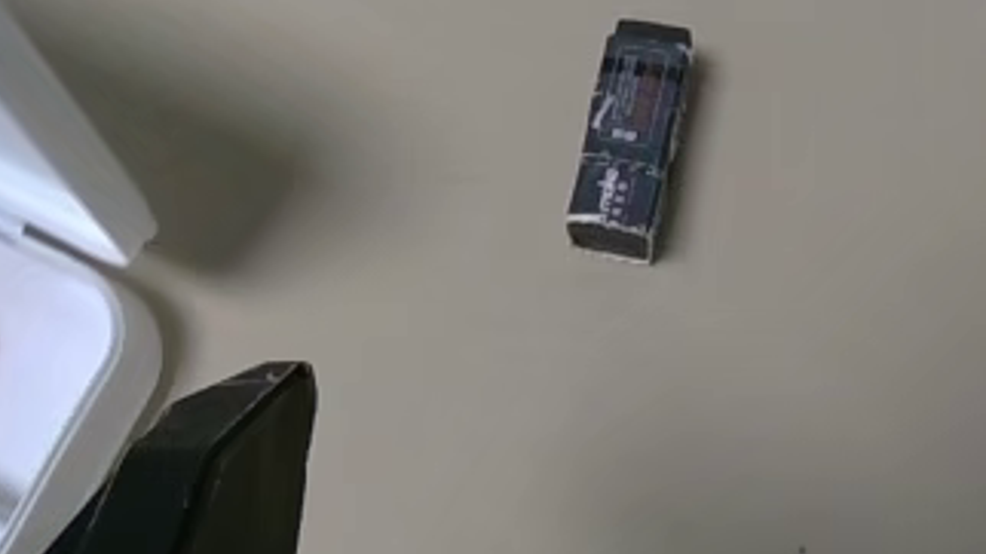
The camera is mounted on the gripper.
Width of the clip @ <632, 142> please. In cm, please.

1.8 cm, roughly.

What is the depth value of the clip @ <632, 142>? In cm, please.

The camera is 22.1 cm from the clip @ <632, 142>.

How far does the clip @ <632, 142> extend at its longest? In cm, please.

I'd guess 4.5 cm.

